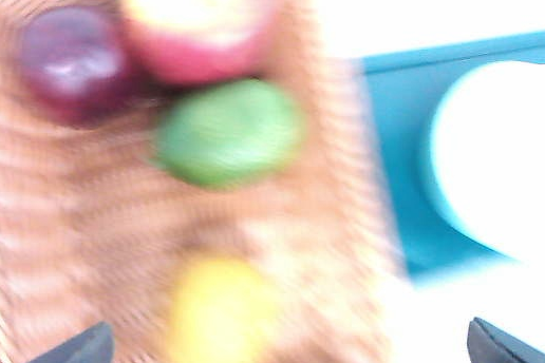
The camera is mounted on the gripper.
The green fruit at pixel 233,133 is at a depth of 25.8cm.
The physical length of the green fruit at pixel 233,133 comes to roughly 8.6cm.
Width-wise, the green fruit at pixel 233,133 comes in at 5.5cm.
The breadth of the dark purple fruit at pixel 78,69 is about 5.3cm.
